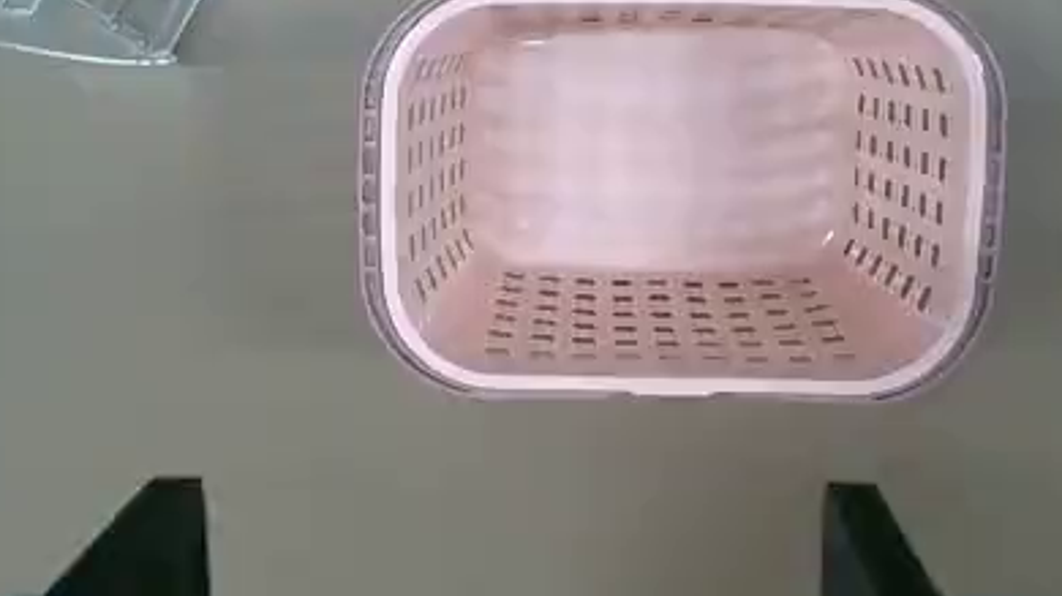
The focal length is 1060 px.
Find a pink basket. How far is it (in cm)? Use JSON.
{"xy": [660, 189], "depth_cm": 66.7}
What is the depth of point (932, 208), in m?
0.533
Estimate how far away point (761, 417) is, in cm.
69.3
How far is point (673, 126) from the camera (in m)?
0.661
